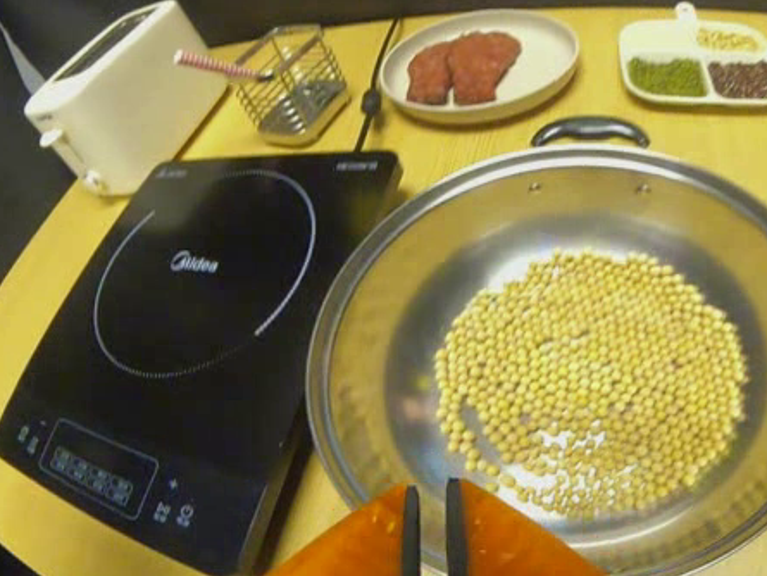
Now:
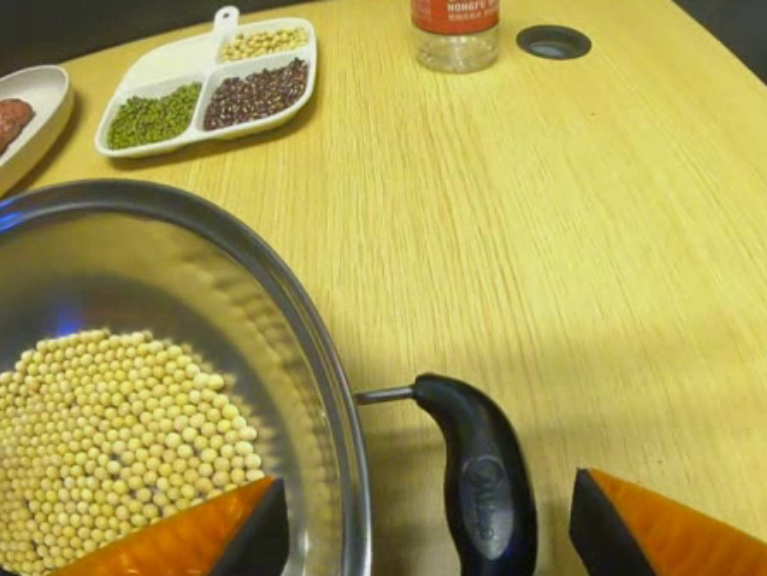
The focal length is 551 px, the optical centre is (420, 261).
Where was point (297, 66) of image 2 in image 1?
[765, 65]
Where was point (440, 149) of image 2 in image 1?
out of view
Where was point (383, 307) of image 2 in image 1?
out of view
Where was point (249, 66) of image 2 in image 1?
[726, 56]
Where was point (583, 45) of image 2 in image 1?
out of view
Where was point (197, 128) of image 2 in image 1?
[720, 96]
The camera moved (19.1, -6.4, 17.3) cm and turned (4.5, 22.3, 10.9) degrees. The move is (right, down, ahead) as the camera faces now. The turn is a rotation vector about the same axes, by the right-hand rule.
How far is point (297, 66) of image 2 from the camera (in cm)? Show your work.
In image 1: (765, 65)
Lens distortion: too large to triangulate
Depth ≈ 35.4 cm
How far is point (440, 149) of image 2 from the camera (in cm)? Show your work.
In image 1: out of view, so can't triangulate
Depth ≈ 29.8 cm
